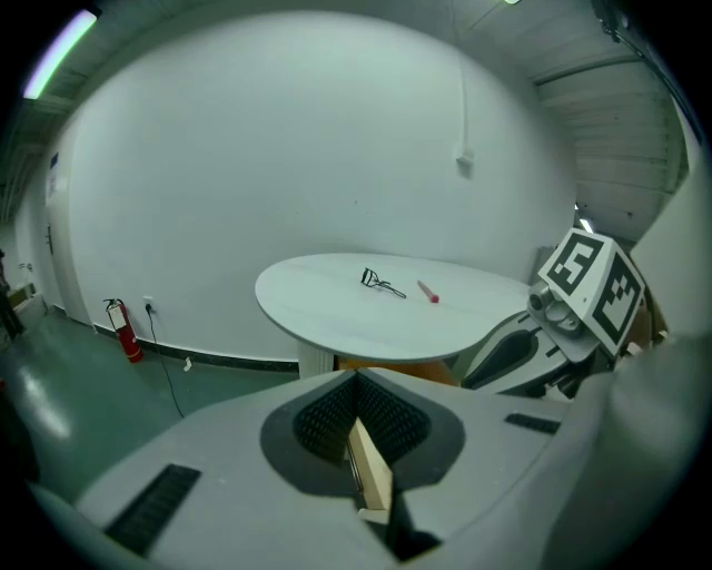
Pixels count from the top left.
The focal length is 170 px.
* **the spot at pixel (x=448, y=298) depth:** 0.34 meters
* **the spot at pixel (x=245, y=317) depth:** 0.77 meters
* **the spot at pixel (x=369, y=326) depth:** 0.22 meters
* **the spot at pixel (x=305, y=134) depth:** 0.53 meters
